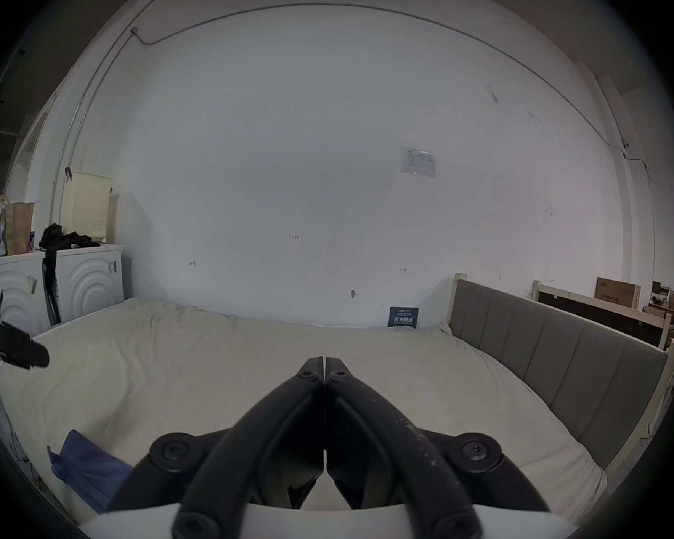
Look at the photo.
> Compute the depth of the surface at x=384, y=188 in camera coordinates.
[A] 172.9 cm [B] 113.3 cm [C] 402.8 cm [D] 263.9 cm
B
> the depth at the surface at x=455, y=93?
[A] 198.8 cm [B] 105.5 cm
B
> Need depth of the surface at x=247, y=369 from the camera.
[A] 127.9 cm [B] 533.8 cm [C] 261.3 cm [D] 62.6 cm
D
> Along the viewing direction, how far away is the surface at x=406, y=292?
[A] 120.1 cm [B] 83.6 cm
A
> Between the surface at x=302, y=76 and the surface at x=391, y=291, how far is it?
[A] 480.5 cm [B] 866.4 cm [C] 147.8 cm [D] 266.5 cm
C
